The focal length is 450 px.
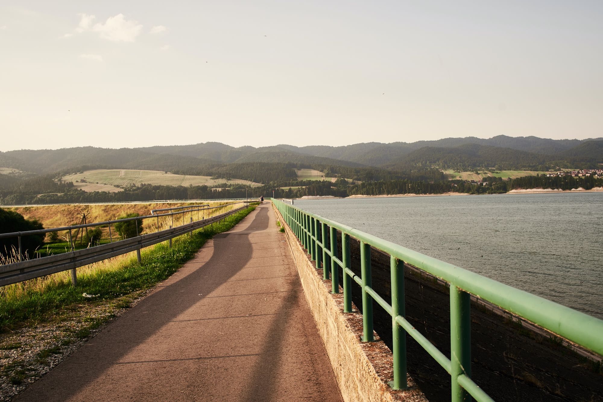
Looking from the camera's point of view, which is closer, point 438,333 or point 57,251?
point 438,333

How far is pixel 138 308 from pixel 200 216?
32.2m

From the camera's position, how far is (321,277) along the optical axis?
6.46 meters

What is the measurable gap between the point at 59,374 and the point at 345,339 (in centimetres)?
310

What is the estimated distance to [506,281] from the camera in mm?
19781

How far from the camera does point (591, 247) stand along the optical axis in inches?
1184

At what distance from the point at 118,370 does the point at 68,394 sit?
671 millimetres

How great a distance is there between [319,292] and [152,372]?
2414 mm

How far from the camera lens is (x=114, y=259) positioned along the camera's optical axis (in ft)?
43.5

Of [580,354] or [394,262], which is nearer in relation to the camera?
[394,262]

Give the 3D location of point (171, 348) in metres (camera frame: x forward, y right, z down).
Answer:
(5.57, -1.61, 1.83)

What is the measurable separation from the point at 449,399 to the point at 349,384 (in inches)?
63.7

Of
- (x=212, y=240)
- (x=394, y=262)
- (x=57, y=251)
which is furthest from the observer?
(x=57, y=251)

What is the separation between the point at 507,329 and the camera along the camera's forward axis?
10109 mm

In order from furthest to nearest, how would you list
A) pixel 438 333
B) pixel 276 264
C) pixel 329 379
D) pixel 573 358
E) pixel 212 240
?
pixel 212 240 → pixel 276 264 → pixel 573 358 → pixel 438 333 → pixel 329 379

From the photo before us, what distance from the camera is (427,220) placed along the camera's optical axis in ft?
197

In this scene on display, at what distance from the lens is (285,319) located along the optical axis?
22.5ft

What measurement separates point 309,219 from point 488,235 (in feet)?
114

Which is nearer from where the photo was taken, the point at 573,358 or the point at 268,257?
the point at 573,358

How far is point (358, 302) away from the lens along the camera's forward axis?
8281 millimetres

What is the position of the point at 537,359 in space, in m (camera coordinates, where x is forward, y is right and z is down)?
(8.48, 4.45, 2.99)

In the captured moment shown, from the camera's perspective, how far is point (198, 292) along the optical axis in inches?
349

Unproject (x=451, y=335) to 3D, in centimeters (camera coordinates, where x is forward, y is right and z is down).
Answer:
(197, 66, 59)
